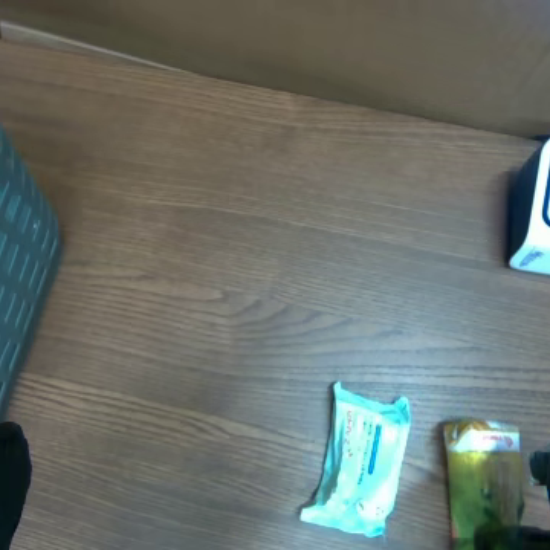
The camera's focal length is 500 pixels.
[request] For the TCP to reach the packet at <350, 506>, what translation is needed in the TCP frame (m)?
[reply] Right 0.061 m / down 0.296 m / forward 0.228 m
